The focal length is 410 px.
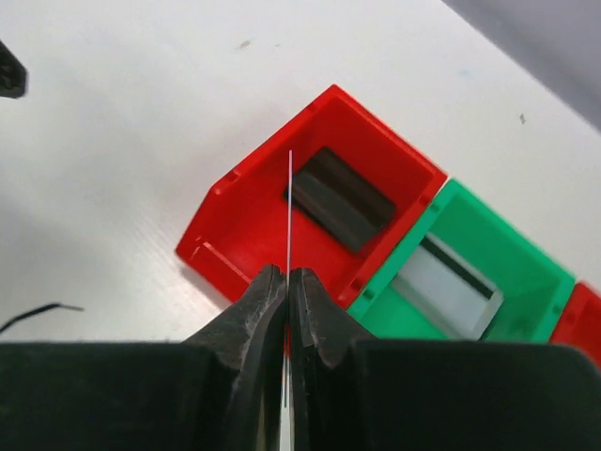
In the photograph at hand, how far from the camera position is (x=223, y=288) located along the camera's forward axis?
29.4cm

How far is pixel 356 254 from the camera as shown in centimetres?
34.6

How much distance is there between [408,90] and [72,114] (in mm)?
343

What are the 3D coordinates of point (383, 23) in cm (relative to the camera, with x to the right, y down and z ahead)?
(10.0, -24.4, 48.6)

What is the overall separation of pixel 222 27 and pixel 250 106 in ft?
0.35

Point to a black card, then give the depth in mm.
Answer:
(341,199), 359 mm

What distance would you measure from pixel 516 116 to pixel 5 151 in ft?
1.71

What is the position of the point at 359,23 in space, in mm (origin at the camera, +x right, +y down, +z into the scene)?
(69, -238, 477)

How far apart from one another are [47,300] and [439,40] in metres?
0.50

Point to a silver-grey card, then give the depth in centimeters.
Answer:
(448, 287), 34.3 centimeters

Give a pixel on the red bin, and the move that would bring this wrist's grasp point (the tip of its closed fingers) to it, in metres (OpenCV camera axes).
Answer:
[252,221], offset (-0.037, -0.021, 0.200)

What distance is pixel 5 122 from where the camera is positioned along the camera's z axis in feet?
1.12

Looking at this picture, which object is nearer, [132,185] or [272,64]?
[132,185]

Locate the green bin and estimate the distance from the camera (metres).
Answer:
(518, 272), 0.324 metres

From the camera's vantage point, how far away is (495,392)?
1.22 inches

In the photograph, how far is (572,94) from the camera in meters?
0.50

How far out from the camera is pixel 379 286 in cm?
26.9

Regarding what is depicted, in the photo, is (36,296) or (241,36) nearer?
(36,296)

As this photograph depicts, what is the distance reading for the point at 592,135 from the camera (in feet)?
1.59

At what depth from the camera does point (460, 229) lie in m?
0.33

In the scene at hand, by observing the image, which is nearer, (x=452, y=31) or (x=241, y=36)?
(x=241, y=36)
